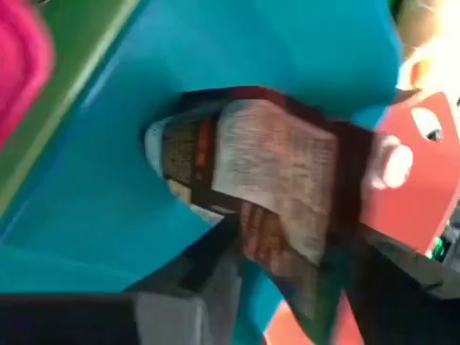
TCP lateral offset to the labelled spice jar at x=268, y=183: left 0.8 cm
Cam view up-or-down from the tool axis for the labelled spice jar at x=268, y=183: up
the labelled spice jar at x=268, y=183 z distance from camera: 10.7 cm
